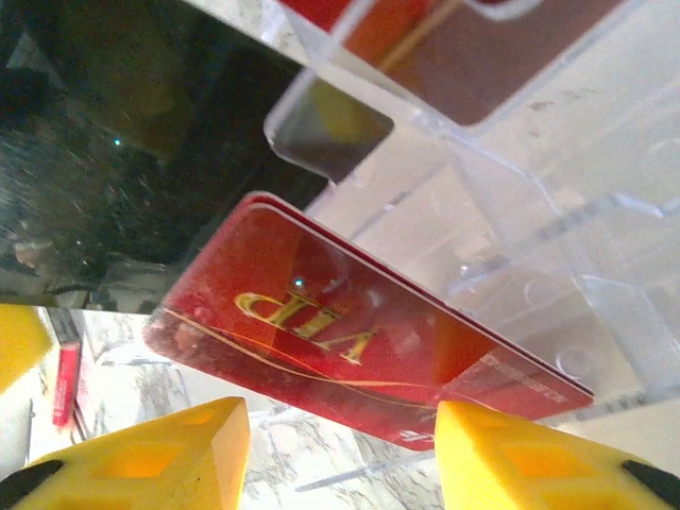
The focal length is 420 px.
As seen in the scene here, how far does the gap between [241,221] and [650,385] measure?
0.09 meters

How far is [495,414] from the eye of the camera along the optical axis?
80 millimetres

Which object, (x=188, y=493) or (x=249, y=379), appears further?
(x=249, y=379)

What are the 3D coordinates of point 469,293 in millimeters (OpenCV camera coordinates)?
(35, 10, 114)

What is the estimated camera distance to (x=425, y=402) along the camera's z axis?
0.09 meters

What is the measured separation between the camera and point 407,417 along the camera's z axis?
0.10 m

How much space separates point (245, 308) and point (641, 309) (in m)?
0.08

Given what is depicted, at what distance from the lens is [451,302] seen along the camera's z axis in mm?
118

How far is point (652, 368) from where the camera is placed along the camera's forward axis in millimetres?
86

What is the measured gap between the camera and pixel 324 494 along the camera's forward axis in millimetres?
158

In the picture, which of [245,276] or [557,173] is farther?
[557,173]

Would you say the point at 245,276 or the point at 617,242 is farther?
the point at 617,242

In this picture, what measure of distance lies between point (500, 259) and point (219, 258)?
7.4cm

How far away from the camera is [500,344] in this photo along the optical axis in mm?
80

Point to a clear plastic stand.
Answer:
(531, 191)

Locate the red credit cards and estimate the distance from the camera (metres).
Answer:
(351, 319), 0.075 metres

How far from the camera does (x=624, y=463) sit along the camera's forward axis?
0.206ft

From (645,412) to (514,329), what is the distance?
0.03 m

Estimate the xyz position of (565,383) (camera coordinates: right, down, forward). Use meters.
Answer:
(0.048, 0.027, 0.089)
